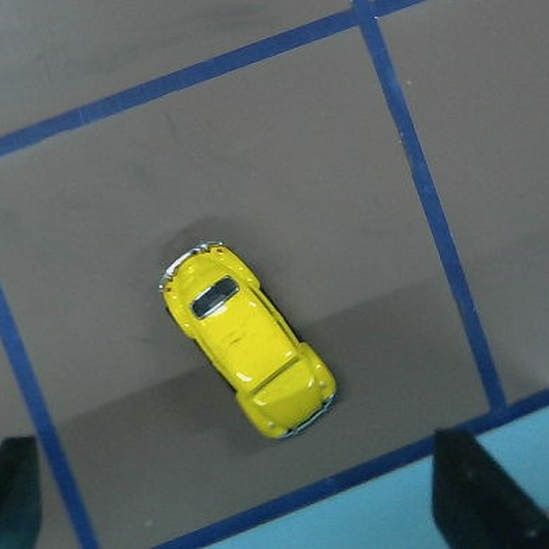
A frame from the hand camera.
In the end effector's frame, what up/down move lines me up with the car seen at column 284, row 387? It's 49 mm down in the gripper's frame.
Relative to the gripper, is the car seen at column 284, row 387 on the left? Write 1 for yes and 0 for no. 0
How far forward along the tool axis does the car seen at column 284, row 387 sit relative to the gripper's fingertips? 166 mm more.
